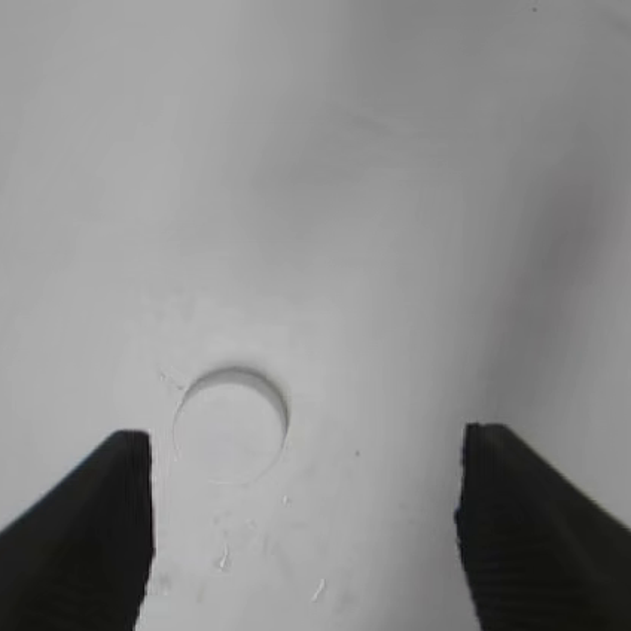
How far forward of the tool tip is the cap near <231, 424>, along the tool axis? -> 12.2 cm.
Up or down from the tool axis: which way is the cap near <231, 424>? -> Down.
